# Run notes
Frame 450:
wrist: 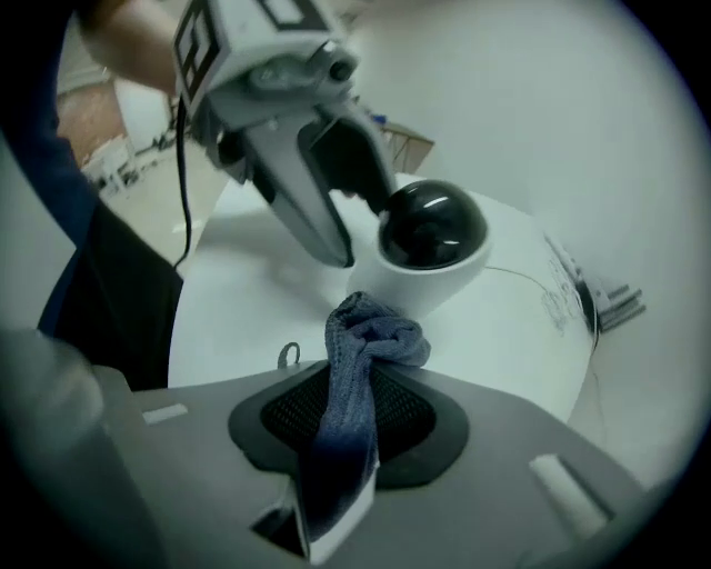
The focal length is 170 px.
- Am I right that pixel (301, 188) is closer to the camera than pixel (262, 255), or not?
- yes
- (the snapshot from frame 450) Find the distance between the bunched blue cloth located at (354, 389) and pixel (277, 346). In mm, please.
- It's about 65 mm.
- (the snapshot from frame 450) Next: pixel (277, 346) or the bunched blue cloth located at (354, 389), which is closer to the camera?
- The nearer one is the bunched blue cloth located at (354, 389).
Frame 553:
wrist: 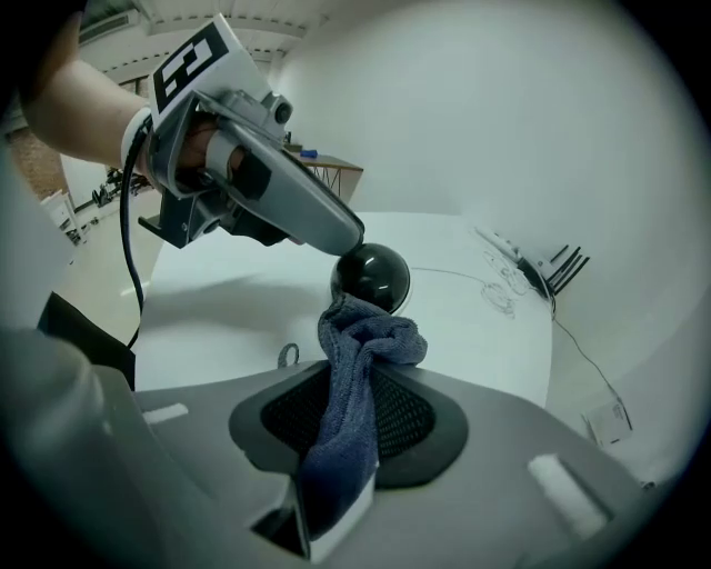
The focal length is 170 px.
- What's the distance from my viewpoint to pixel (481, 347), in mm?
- It's roughly 223 mm from the lens.
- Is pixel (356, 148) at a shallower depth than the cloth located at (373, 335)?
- no
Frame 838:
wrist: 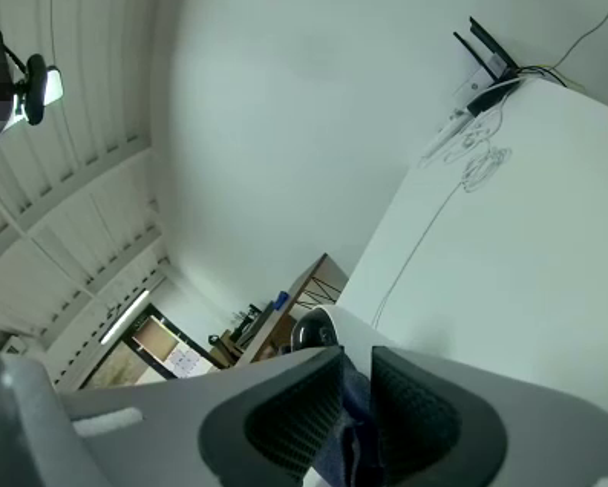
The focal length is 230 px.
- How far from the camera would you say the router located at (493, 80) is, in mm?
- Roughly 395 mm from the viewpoint.
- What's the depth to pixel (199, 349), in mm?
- Depth: 4266 mm.
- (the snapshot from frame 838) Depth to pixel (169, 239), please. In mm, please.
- It's 3476 mm away.
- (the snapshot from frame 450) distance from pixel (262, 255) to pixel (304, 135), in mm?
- approx 120 mm
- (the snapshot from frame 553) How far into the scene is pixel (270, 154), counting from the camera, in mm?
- Around 65 mm.
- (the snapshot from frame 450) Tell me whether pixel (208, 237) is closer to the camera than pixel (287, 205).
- no
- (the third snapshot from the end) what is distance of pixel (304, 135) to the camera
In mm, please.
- About 72 mm from the camera.
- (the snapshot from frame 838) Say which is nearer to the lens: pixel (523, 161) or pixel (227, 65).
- Pixel (523, 161) is in front.
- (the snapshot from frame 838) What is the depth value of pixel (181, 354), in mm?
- Depth: 4238 mm.
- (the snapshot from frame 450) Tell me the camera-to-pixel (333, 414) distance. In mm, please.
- 86 mm or so.
